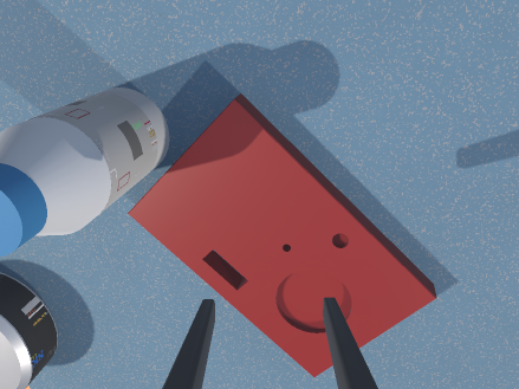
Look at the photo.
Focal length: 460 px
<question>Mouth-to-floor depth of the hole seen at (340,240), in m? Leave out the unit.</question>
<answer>0.004</answer>
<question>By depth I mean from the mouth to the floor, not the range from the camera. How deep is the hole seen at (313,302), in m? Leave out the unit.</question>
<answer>0.004</answer>
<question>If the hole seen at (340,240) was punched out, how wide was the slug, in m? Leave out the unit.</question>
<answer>0.009</answer>
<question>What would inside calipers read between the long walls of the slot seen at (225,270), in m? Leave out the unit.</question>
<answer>0.010</answer>
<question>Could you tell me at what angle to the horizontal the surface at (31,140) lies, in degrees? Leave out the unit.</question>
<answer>62</answer>
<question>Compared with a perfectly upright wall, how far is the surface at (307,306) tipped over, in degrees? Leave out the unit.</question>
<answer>90</answer>
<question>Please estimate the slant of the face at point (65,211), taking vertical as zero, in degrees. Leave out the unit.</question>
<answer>28</answer>
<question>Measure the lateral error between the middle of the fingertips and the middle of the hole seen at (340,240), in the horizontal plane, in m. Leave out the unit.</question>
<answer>0.026</answer>
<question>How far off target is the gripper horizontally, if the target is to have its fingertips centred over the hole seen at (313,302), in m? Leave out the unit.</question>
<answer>0.056</answer>
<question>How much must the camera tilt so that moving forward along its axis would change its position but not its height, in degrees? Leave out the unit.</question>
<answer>63</answer>
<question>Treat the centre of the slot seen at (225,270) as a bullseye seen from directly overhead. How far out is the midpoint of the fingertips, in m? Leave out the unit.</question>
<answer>0.057</answer>
